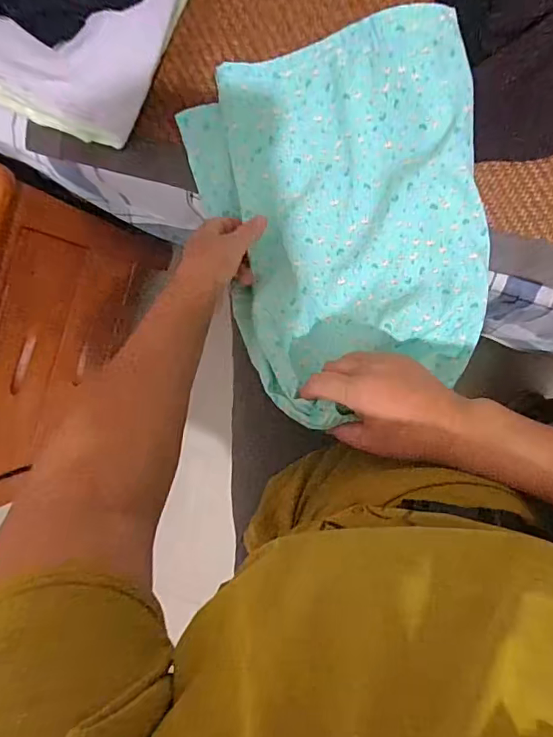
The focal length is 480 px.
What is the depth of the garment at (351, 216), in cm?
44.6
